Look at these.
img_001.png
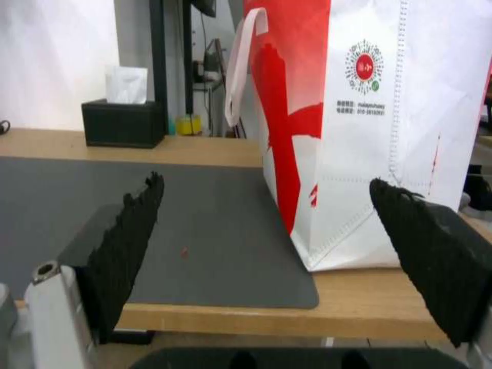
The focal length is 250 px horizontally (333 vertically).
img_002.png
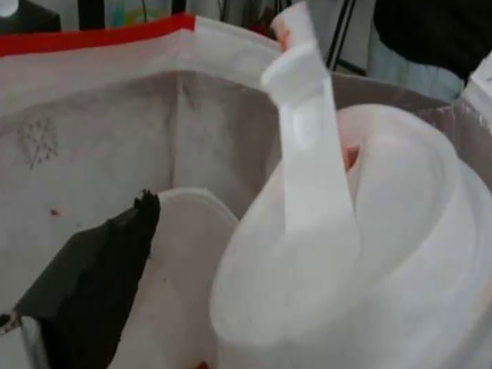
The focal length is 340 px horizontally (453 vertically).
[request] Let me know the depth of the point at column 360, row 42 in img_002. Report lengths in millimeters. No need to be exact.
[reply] 2413
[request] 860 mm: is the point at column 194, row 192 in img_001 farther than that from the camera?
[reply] no
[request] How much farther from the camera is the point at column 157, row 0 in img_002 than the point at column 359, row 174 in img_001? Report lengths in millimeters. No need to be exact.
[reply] 883
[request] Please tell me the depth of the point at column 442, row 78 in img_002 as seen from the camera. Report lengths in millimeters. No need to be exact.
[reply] 851
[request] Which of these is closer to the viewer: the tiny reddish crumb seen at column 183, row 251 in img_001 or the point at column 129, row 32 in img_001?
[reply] tiny reddish crumb seen at column 183, row 251 in img_001
